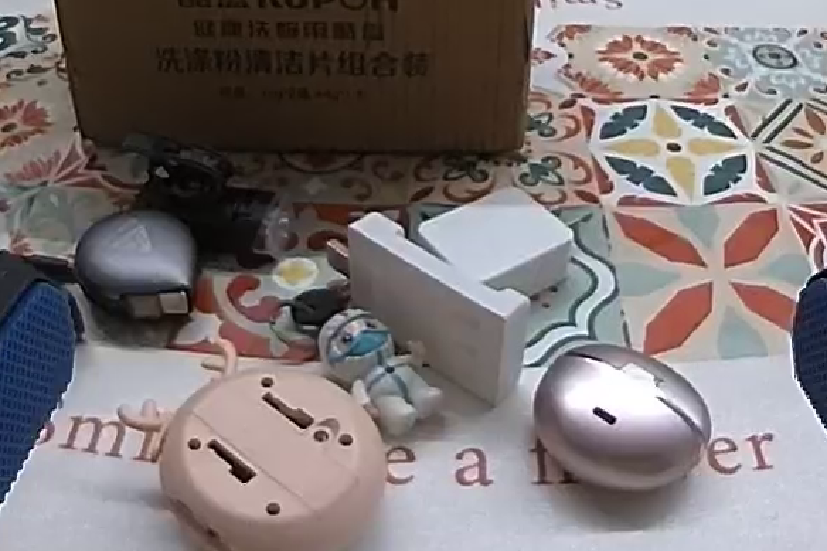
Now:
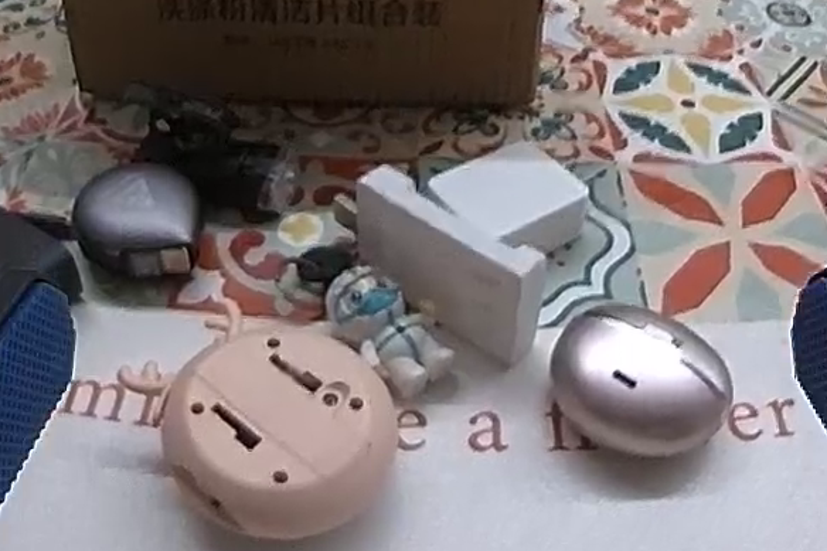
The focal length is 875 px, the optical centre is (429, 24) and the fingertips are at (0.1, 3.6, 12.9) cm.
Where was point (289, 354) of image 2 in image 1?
[282, 393]
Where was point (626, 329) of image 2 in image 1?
[607, 369]
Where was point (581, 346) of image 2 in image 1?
[563, 385]
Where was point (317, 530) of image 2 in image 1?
out of view
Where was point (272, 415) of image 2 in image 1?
[266, 451]
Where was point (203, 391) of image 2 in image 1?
[199, 428]
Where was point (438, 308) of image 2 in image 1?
[425, 349]
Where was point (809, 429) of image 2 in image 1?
[787, 461]
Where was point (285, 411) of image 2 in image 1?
[278, 447]
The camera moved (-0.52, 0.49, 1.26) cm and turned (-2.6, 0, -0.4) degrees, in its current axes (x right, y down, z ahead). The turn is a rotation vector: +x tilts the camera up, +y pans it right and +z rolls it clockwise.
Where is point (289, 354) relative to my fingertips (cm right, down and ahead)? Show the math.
Match in image 1: (282, 393)
Lens distortion: too large to triangulate
Depth by eye ~ 24.9 cm
Right of the camera ~ -4.2 cm
Down from the camera ~ 10.0 cm
From the fingertips = (right, down, depth) - fingertips = (-4.2, 10.0, 24.9) - (0.1, 3.6, 12.9) = (-4.3, 6.4, 12.0) cm
Is that point where the fingertips would close? no
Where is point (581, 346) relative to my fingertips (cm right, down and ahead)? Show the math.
Match in image 1: (563, 385)
Lens distortion: large, but it mostly cancels out here
With the camera's turn undone = (563, 385) rotated by (2.6, 0, 0.4) degrees = (558, 340)
Disparity in x = 558 - 581 = -23 px
Pixels from centre = 558 - 429 = 129 px
Depth = (focal length * move right - pixels from centre * move ahead) / disparity = (875 * (-0.52) - 129 * 1.26) / (-23) = (-455 - 162.54) / (-23) = -617.54 / (-23) = 26.8 cm
Right of the camera ~ 5.0 cm
Down from the camera ~ 10.5 cm
From the fingertips = (right, down, depth) - fingertips = (5.0, 10.5, 26.8) - (0.1, 3.6, 12.9) = (4.9, 6.9, 13.9) cm
Is that point where the fingertips would close? no
